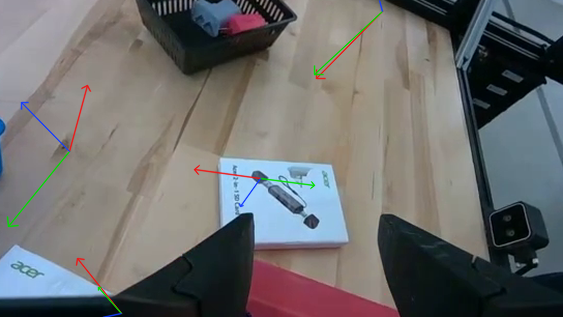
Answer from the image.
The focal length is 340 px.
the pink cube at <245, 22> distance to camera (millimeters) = 392
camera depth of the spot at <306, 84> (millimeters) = 425
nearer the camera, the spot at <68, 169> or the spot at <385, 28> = spot at <68, 169>
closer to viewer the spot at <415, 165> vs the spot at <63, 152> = spot at <63, 152>
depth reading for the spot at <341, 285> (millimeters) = 297
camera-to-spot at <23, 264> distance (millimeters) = 220
